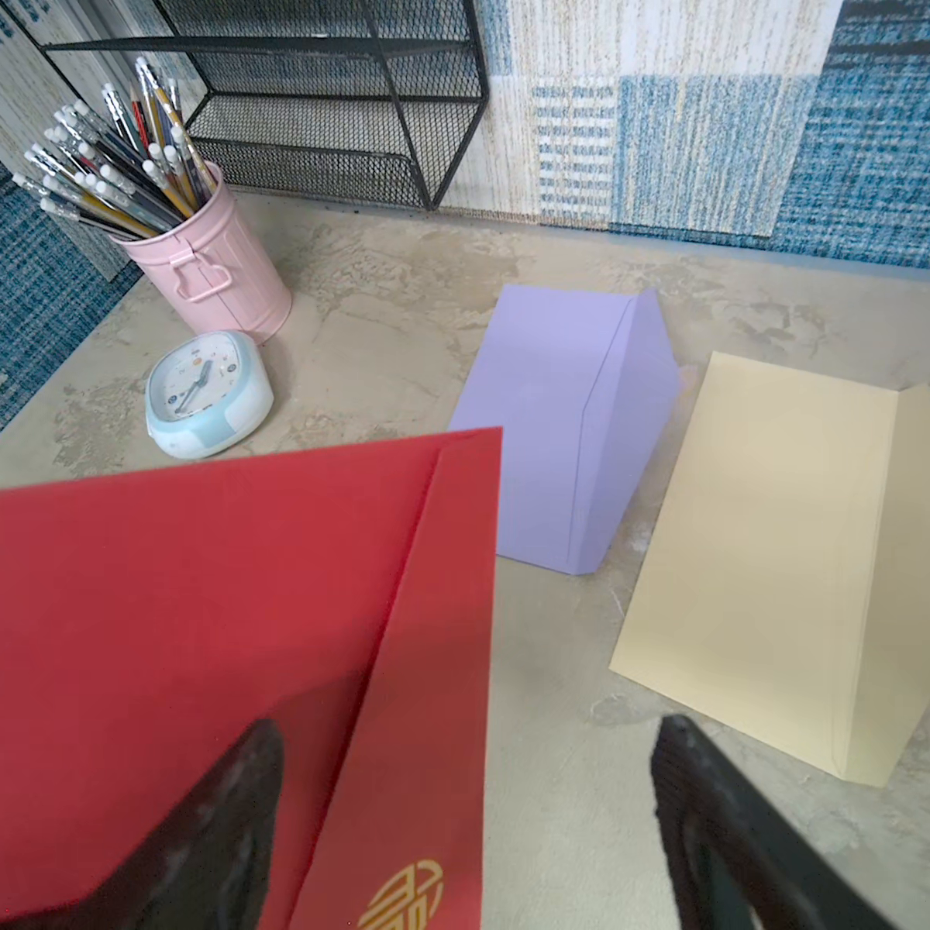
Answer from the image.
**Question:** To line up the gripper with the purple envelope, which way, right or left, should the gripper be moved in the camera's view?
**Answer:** Right.

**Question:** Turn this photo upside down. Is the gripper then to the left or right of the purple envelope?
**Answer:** Right.

